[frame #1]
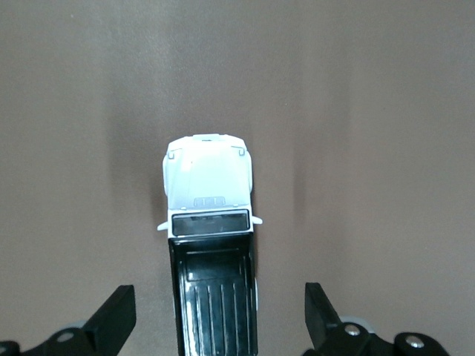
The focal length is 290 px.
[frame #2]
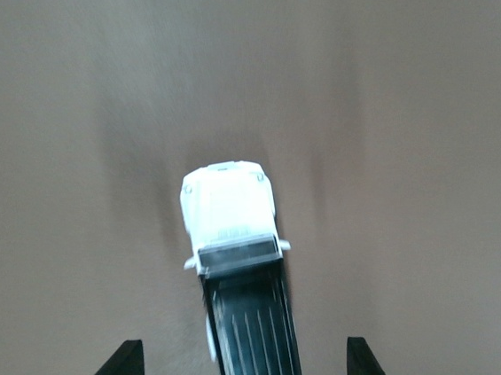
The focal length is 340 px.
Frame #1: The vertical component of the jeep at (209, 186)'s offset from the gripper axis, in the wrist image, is 59 millimetres up.
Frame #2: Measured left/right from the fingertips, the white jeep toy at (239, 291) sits 3 millimetres to the left.
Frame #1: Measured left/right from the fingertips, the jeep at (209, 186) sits 6 millimetres to the left.
